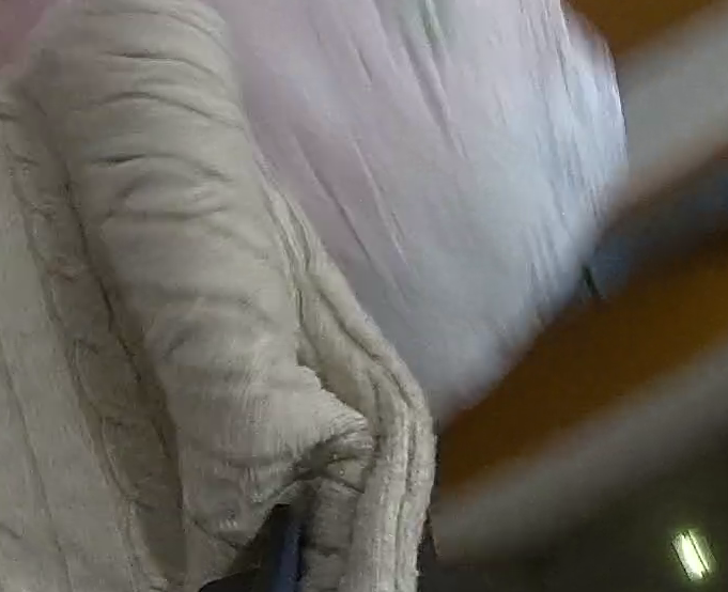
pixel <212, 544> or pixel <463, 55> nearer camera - Pixel <212, 544>
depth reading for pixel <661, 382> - 147.0 cm
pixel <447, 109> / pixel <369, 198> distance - 5.8 cm
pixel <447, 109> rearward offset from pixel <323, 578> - 20.8 cm
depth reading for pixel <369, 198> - 30.6 cm
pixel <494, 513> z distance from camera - 166.4 cm
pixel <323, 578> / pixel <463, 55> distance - 26.6 cm
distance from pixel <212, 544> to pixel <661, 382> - 155.5 cm
